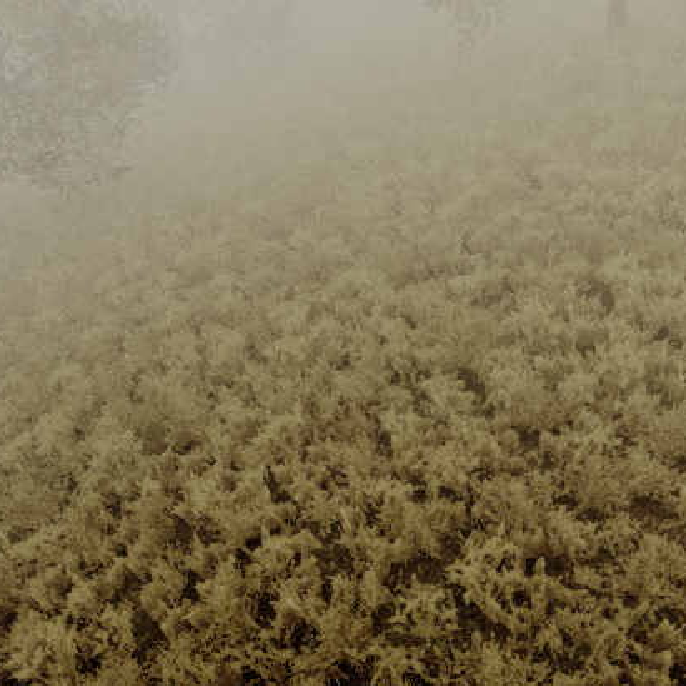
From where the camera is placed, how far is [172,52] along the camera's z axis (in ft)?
66.7

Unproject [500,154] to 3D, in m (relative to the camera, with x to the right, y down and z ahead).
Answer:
(2.96, -3.49, 10.80)

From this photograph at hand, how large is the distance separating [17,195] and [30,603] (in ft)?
65.0

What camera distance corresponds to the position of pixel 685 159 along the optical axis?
354 inches

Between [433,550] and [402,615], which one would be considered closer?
[402,615]

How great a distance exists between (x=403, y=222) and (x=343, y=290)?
2492mm

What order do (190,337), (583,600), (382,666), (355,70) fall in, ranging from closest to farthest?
(382,666), (583,600), (190,337), (355,70)

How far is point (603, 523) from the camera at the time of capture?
4.42 m

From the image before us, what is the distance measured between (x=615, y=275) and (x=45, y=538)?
7021mm

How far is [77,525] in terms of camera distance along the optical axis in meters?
5.28

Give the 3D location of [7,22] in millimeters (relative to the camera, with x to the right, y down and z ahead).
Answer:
(-8349, -7817, 14117)

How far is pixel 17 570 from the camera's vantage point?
5.35 metres

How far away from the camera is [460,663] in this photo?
3.62 metres

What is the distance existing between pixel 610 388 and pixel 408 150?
8958 mm

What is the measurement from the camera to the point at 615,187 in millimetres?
8551

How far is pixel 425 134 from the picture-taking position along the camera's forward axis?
1257 cm

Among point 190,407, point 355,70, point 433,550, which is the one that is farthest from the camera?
point 355,70

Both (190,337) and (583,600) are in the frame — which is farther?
(190,337)

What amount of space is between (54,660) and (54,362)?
543 cm

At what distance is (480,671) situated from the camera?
10.8ft

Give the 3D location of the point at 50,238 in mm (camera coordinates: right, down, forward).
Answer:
(-7715, -2652, 14260)

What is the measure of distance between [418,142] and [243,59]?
3024cm

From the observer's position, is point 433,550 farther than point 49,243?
No
